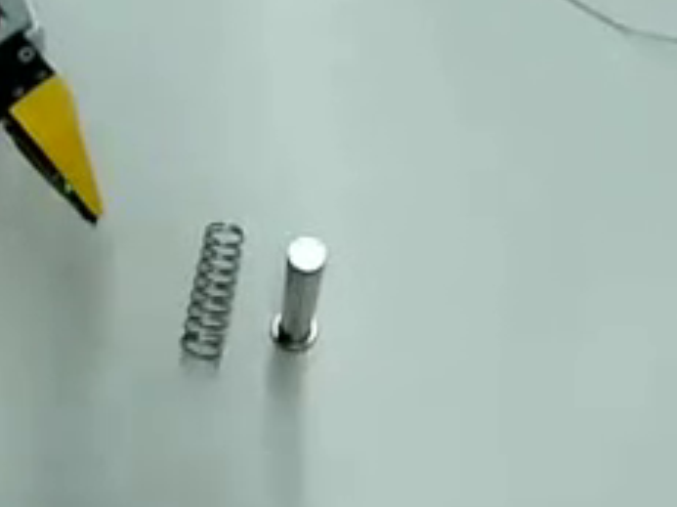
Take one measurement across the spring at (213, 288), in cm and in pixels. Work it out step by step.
Actual size ≈ 5.2 cm
Opposite edges: (199, 355), (228, 223)
Size in pixels = √((228 − 199)² + (355 − 223)²) = 135 px
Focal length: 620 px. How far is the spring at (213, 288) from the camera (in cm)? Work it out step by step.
Depth = focal length × actual size / size in pixels = 620 × 5.2 / 135 = 23.9 cm
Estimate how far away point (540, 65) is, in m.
0.315
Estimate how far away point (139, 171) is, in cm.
25.3
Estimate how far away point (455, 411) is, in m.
0.226
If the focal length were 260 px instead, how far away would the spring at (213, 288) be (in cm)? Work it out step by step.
Depth = focal length × actual size / size in pixels = 260 × 5.2 / 135 = 10.0 cm
